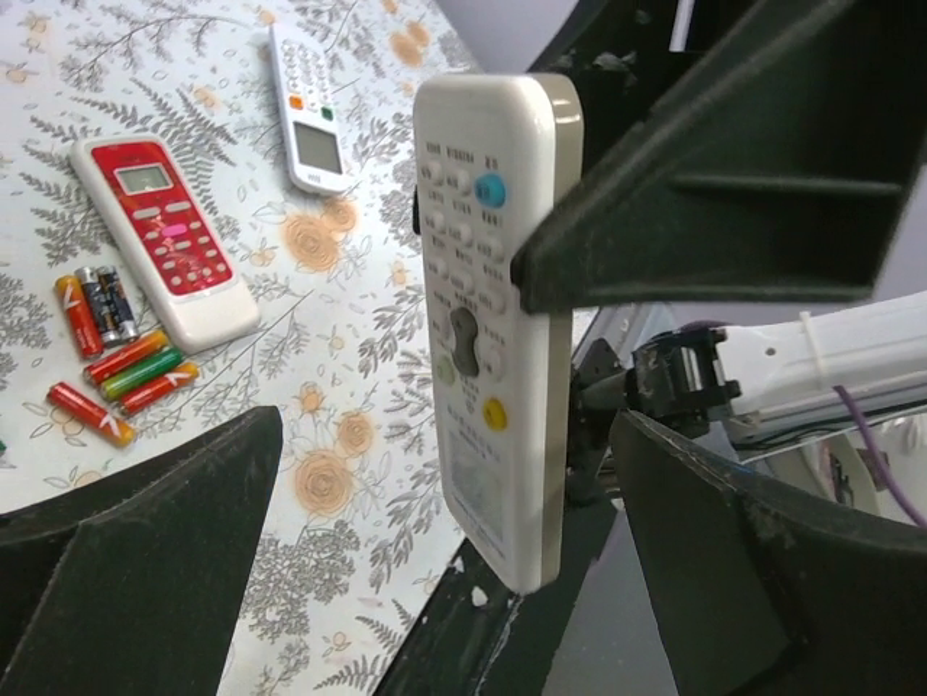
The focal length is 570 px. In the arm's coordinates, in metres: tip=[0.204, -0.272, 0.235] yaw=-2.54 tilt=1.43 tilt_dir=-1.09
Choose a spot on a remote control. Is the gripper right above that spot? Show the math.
Remote control: at (497, 137)
Going straight down, the gripper lands at: (446, 422)
Error right in the picture ≈ -0.038 m, ignoring height (the point only appears right of the landing spot because of the viewpoint)
Error up in the picture ≈ 0.027 m
Picture right, in the arm's axes = (cos(yaw), sin(yaw)) = (cos(-2.54), sin(-2.54)) = (-0.824, -0.566)
Picture up, in the arm's axes = (-sin(yaw), cos(yaw)) = (0.566, -0.824)
Move = error right * picture right + error up * picture up = -0.038 * (-0.824, -0.566) + 0.027 * (0.566, -0.824) = (0.047, -0.001) m
New position = tip + move = (0.204, -0.272) + (0.047, -0.001) = (0.251, -0.273) m
Distance to move = sqrt(0.047^2 + (-0.001)^2) = 0.047 m
Lined up (within 0.02 m)? 0.047 >= 0.02, so no
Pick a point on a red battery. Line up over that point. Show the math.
Red battery: at (184, 373)
Going straight down, the gripper lands at: (446, 422)
Error right in the picture ≈ -0.019 m
Error up in the picture ≈ 0.084 m
Picture right, in the arm's axes = (cos(yaw), sin(yaw)) = (cos(-2.54), sin(-2.54)) = (-0.824, -0.566)
Picture up, in the arm's axes = (-sin(yaw), cos(yaw)) = (0.566, -0.824)
Move = error right * picture right + error up * picture up = -0.019 * (-0.824, -0.566) + 0.084 * (0.566, -0.824) = (0.063, -0.058) m
New position = tip + move = (0.204, -0.272) + (0.063, -0.058) = (0.267, -0.330) m
Distance to move = sqrt(0.063^2 + (-0.058)^2) = 0.086 m
Lined up to begin with (within 0.02 m)? 0.086 >= 0.02, so no
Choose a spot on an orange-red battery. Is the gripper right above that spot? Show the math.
Orange-red battery: at (68, 290)
Going straight down, the gripper lands at: (446, 422)
Error right in the picture ≈ -0.083 m
Error up in the picture ≈ 0.109 m
Picture right, in the arm's axes = (cos(yaw), sin(yaw)) = (cos(-2.54), sin(-2.54)) = (-0.824, -0.566)
Picture up, in the arm's axes = (-sin(yaw), cos(yaw)) = (0.566, -0.824)
Move = error right * picture right + error up * picture up = -0.083 * (-0.824, -0.566) + 0.109 * (0.566, -0.824) = (0.130, -0.043) m
New position = tip + move = (0.204, -0.272) + (0.130, -0.043) = (0.334, -0.315) m
Distance to move = sqrt(0.130^2 + (-0.043)^2) = 0.137 m
Lined up (within 0.02 m)? 0.137 >= 0.02, so no
